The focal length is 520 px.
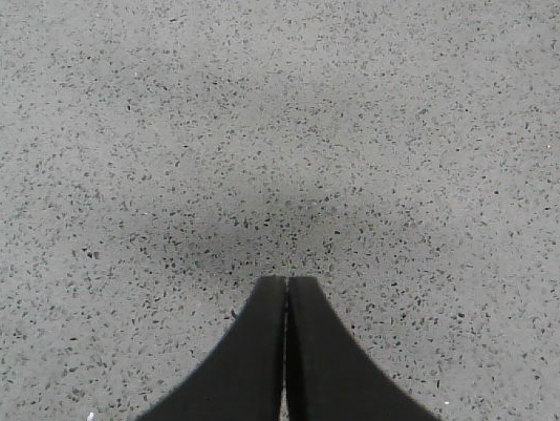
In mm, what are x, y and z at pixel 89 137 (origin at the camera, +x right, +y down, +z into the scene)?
(-114, -44, 311)

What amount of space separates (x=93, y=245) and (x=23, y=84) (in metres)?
0.118

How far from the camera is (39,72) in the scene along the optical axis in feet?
1.070

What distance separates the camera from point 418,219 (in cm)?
29.2

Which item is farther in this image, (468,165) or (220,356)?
(468,165)

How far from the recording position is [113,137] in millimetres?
311

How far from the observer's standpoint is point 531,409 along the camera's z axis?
259mm

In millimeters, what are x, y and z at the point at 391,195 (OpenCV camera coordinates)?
(65, -9, 297)

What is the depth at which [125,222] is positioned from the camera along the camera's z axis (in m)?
0.293

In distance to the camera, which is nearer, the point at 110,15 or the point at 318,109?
the point at 318,109

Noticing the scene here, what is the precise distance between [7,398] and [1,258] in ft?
0.237

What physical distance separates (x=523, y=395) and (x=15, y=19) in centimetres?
37.4

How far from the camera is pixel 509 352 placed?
26.8 centimetres

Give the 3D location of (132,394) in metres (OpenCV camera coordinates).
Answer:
(-0.073, 0.091, 0.262)

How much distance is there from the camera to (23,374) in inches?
10.47

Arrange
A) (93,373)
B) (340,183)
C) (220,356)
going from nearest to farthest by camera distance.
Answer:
(220,356)
(93,373)
(340,183)

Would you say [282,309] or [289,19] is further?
[289,19]

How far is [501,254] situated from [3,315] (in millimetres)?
268

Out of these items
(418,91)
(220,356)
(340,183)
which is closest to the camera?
(220,356)

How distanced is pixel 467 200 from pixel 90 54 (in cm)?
25.0

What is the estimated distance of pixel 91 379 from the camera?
265mm

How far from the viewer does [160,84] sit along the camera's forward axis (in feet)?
1.061

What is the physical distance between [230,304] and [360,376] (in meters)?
0.206
